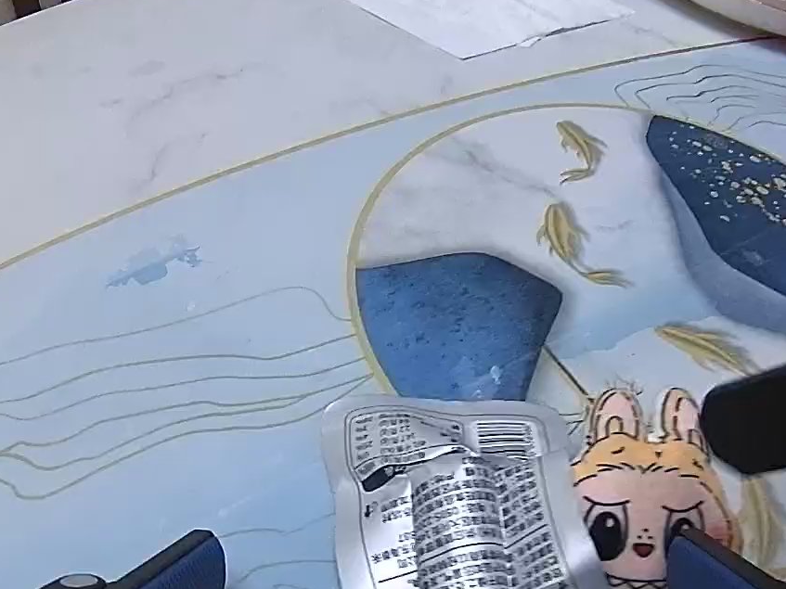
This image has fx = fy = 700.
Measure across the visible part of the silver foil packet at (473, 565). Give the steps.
Actual size ≈ 6.2 cm
Edges: (341, 582), (594, 550)
Apparent size = sqrt((594 - 341)^2 + (582 - 550)^2) = 255 px
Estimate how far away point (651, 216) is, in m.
0.279
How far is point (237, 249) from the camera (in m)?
0.249
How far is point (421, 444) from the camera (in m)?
0.186
